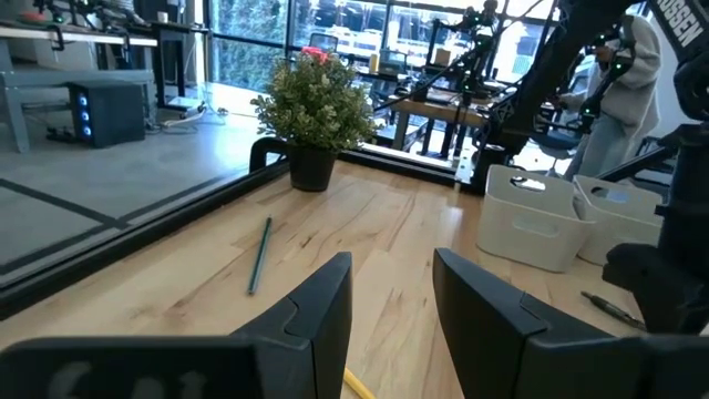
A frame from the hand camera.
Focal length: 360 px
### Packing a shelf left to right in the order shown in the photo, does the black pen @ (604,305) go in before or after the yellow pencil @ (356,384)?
After.

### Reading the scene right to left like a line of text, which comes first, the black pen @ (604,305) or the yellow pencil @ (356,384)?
The black pen.

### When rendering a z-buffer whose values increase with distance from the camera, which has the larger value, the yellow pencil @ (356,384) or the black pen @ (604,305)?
The black pen.

